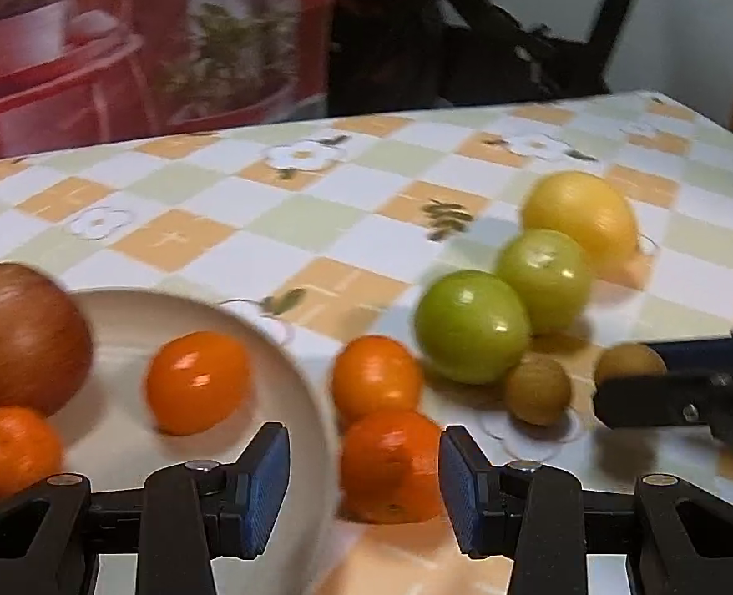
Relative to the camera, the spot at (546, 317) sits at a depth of 26 cm.
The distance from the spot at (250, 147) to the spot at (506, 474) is 39 cm.
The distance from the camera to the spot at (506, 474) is 11 cm.
